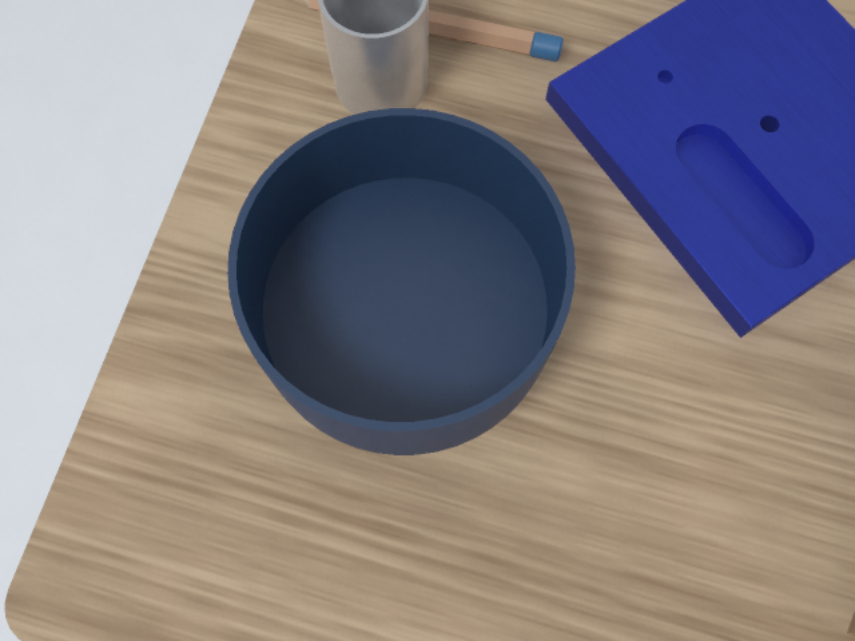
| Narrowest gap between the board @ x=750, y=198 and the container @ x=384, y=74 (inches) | 2.0 inches |
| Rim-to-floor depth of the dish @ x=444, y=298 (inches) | 1.8 inches |
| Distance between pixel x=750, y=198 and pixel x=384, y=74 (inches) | 6.1 inches |
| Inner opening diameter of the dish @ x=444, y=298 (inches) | 4.4 inches |
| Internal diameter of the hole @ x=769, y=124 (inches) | 0.3 inches |
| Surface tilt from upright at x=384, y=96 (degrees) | 1 degree |
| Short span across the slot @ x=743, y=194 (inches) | 0.9 inches |
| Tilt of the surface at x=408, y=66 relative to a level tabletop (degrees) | 89 degrees |
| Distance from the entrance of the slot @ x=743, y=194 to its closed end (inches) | 0.3 inches |
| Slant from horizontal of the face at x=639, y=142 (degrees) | 0 degrees |
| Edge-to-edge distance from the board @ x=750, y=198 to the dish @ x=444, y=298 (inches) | 1.7 inches |
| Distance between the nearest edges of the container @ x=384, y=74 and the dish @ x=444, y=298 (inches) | 0.9 inches |
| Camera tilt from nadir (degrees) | 18 degrees |
